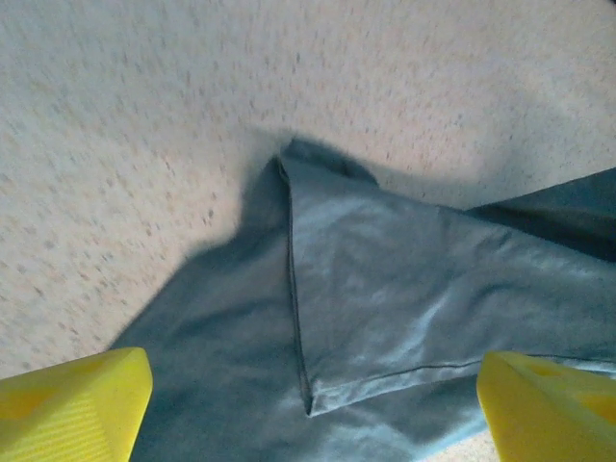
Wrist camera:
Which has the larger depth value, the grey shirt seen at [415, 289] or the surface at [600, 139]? surface at [600, 139]
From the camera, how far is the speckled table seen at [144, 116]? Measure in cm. 24
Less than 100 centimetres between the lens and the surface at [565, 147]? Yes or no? Yes
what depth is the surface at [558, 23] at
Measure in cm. 44
